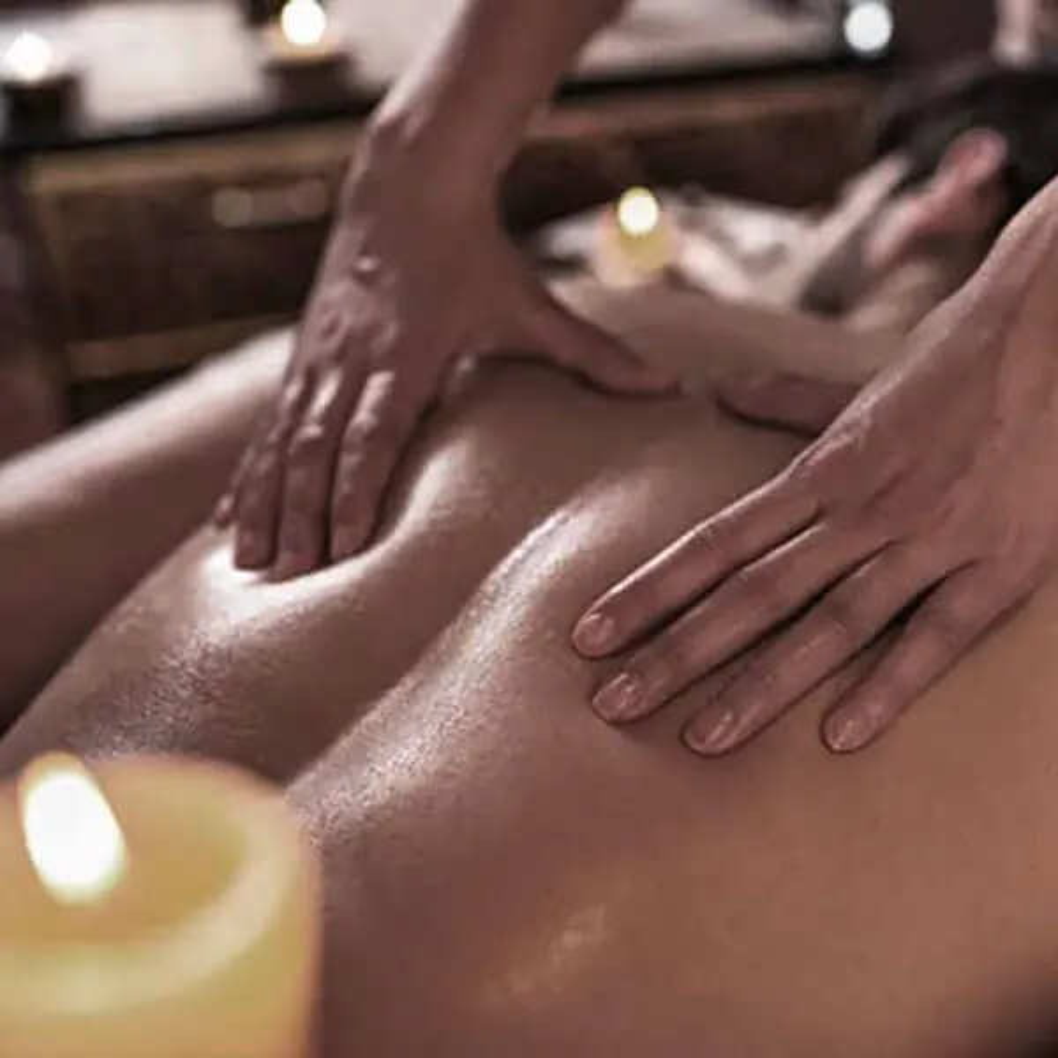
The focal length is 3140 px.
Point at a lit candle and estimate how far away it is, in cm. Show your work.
Pixel: (633, 240)
Edge pixels: (619, 284), (649, 191)
Size in pixels = √((649 - 619)² + (284 - 191)²) = 98 px
Actual size ≈ 7.5 cm
Depth = focal length · actual size / size in pixels = 3140 · 7.5 / 98 = 240.3 cm
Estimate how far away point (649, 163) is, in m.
2.788
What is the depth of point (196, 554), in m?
1.440
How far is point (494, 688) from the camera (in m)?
1.258
